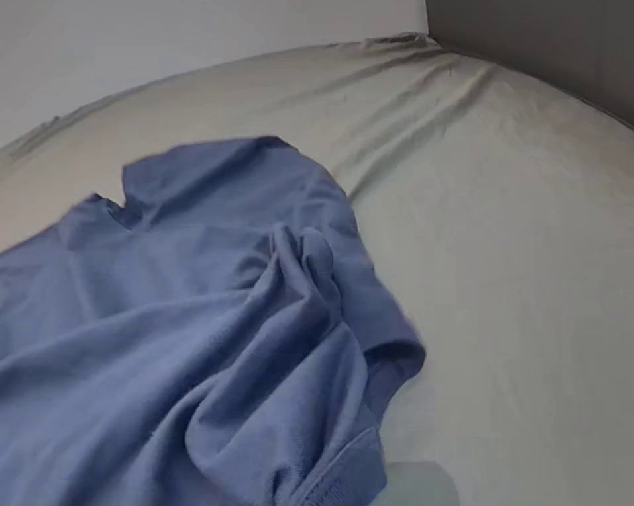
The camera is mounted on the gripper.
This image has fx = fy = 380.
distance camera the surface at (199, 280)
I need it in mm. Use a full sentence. The surface at (199, 280) lies at roughly 234 millimeters from the camera.
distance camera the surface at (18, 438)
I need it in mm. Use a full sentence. The surface at (18, 438) lies at roughly 148 millimeters from the camera.
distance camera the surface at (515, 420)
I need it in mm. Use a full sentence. The surface at (515, 420) lies at roughly 149 millimeters from the camera.
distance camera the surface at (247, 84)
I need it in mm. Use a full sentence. The surface at (247, 84) lies at roughly 734 millimeters from the camera.
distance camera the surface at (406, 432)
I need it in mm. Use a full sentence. The surface at (406, 432) lies at roughly 153 millimeters from the camera.
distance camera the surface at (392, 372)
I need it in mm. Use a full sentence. The surface at (392, 372) lies at roughly 178 millimeters from the camera.
